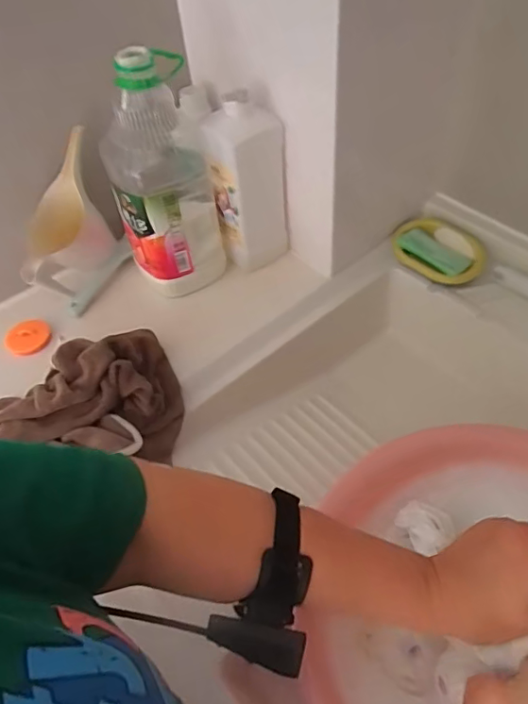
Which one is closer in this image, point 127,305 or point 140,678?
point 140,678

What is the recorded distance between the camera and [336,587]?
1.225 feet

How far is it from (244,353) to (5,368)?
0.347 metres

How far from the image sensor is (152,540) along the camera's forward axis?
34.5cm

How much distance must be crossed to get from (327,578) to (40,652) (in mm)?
202

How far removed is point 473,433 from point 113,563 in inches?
14.88

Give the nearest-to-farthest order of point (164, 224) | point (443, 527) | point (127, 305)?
1. point (443, 527)
2. point (164, 224)
3. point (127, 305)

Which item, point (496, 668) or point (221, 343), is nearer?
point (496, 668)

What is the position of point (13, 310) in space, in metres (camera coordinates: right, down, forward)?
(-0.340, -0.056, 0.745)

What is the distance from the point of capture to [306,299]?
0.717 meters

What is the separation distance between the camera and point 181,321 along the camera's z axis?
70.6cm

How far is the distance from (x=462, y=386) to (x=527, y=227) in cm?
24.3

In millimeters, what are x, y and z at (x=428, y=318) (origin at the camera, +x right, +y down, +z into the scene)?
(233, -47, 738)

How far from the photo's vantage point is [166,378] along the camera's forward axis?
2.107 ft

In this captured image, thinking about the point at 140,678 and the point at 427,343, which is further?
the point at 427,343

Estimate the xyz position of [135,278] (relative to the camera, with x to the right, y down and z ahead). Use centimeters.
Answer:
(-17.4, -9.9, 73.6)

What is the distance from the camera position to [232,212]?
2.254 feet

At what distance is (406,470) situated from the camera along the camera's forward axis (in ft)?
1.770

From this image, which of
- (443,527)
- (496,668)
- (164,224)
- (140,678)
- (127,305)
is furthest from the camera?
(127,305)

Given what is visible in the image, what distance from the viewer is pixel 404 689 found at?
455 mm

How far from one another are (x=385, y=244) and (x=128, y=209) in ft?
1.153

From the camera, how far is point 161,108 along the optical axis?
2.018 feet

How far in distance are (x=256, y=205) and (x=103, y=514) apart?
0.499 meters
